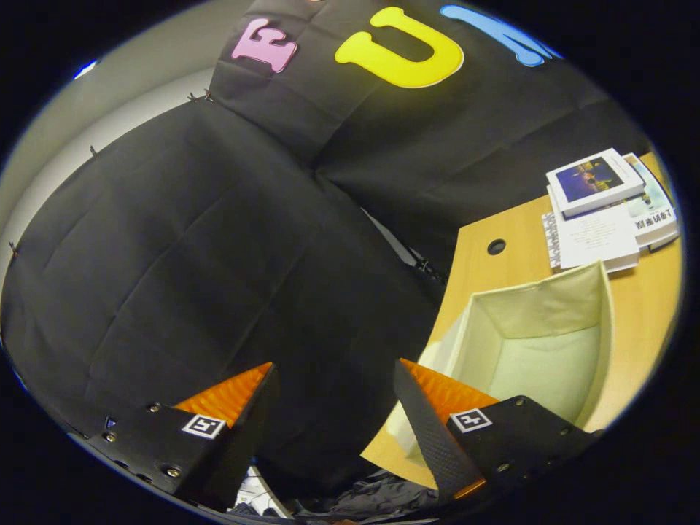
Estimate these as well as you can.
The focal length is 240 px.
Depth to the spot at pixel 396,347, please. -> 87.6 centimeters.
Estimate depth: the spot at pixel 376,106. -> 57.4 centimeters.
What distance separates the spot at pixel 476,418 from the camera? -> 6.2 centimeters.
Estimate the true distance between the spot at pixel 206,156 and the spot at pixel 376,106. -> 59.7 centimeters.
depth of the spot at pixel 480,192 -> 66.4 centimeters.
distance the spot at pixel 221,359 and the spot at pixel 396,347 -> 63.9 centimeters.
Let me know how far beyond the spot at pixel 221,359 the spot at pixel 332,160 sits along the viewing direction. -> 28.4 centimeters.
